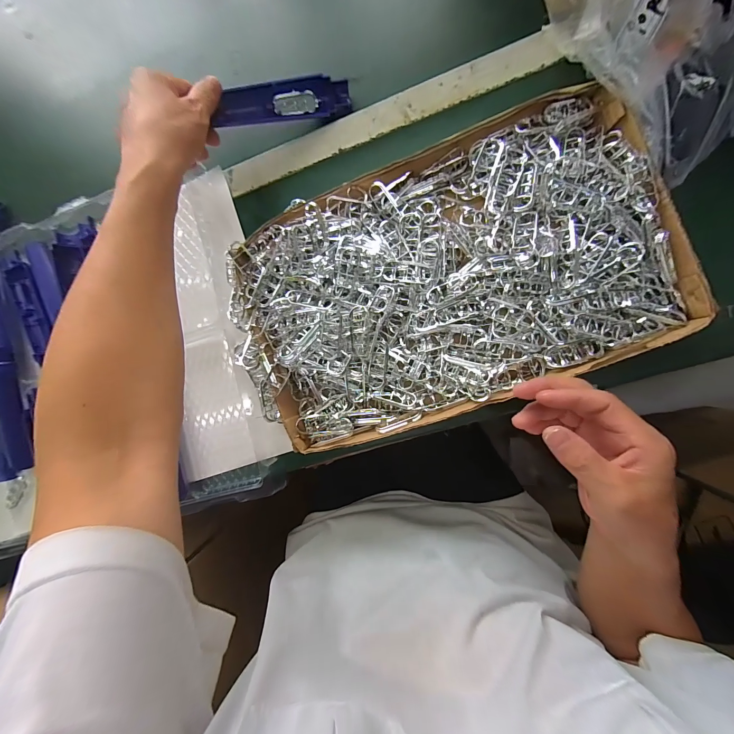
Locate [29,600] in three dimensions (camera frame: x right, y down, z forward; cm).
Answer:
(-17.2, 11.9, 16.3)

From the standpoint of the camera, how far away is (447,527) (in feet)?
1.327

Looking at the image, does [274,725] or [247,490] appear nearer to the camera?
[274,725]

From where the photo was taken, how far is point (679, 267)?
298 mm

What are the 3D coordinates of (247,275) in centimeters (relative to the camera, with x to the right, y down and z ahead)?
(-13.3, -10.2, 35.7)

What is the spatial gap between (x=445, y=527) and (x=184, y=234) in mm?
503

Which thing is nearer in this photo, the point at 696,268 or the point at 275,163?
the point at 696,268

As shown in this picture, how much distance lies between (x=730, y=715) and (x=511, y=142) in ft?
1.687

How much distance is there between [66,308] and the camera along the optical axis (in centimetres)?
23.0

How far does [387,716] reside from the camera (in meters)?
0.230

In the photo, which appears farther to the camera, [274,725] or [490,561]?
[490,561]

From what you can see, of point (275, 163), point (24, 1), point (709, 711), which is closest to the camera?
point (709, 711)

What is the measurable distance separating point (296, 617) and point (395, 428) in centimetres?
21.7

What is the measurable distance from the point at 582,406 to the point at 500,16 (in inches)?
37.11

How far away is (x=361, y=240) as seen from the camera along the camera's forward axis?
343 mm

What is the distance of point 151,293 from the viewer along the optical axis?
10.17 inches

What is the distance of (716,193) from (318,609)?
0.620 metres

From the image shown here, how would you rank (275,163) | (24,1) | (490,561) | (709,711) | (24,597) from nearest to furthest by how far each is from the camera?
1. (24,597)
2. (709,711)
3. (490,561)
4. (275,163)
5. (24,1)

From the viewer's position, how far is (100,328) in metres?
0.226

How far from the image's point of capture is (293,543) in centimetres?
49.9

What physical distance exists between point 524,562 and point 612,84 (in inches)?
19.71

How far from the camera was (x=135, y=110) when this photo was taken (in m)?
0.284

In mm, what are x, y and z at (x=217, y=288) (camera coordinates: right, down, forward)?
(-178, -93, 379)
